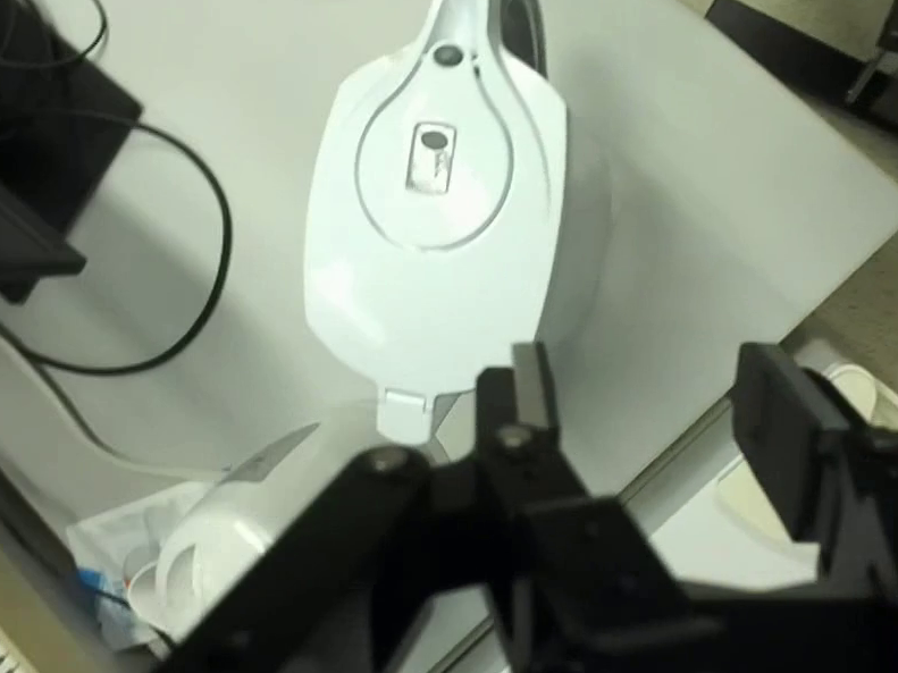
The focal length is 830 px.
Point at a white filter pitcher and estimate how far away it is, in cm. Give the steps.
Pixel: (436, 275)
Endpoints: (305, 305), (569, 115)
Size in pixels = √((569 - 305)² + (305 - 115)²) = 325 px
Real size ≈ 18.1 cm
Distance from the camera = focal length · real size / size in pixels = 830 · 18.1 / 325 = 46.2 cm
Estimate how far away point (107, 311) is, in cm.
83.0
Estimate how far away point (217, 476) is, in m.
0.804
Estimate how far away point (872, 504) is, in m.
0.108
